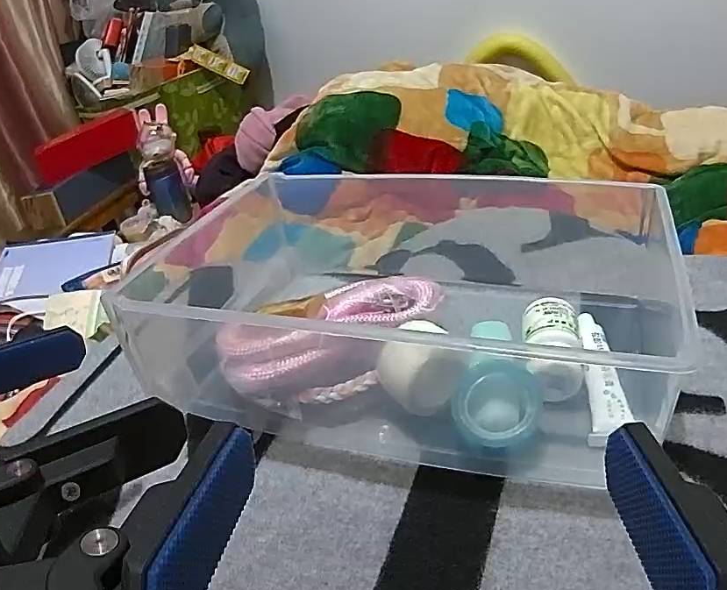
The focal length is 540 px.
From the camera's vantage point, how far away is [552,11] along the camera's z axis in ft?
4.594

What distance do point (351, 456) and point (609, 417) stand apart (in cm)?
11.4

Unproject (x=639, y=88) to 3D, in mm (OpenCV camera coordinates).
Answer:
(837, -643, 1428)

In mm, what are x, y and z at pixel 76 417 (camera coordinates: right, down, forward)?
(-172, 72, 284)

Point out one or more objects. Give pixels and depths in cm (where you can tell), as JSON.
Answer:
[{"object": "colourful quilt", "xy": [568, 131], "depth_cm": 76.6}, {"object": "white tube", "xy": [608, 391], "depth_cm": 16.4}, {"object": "pink rope coil", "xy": [270, 356]}, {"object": "cream roll", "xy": [415, 378], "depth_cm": 19.2}, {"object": "small white bottle", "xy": [546, 321], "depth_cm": 24.2}, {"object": "teal tape roll", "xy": [497, 408], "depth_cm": 18.6}]

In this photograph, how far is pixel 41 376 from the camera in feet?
0.622

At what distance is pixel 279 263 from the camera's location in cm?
37.3

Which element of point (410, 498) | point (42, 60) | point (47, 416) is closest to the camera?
point (410, 498)

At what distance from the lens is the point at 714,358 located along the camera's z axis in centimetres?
23.7

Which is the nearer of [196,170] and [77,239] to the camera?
[77,239]

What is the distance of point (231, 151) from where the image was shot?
1.097 metres

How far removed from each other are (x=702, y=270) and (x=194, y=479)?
0.492m

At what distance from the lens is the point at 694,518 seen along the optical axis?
71 millimetres

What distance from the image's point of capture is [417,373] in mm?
190

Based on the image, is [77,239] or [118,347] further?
[77,239]

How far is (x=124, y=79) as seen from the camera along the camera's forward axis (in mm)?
1670

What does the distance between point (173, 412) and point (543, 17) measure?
5.448ft

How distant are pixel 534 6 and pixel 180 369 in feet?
5.214
